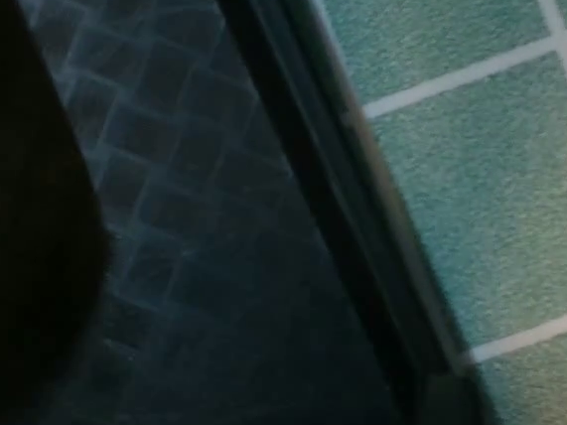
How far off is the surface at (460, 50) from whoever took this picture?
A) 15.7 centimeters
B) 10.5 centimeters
A
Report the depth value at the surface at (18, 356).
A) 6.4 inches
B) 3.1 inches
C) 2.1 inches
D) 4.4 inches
A
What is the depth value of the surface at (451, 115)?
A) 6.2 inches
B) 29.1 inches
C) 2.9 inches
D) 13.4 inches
A
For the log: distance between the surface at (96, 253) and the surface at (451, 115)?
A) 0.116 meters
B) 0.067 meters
B
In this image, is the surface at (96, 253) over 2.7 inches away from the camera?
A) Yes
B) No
A
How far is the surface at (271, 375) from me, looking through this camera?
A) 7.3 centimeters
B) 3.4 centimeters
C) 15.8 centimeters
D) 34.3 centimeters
C
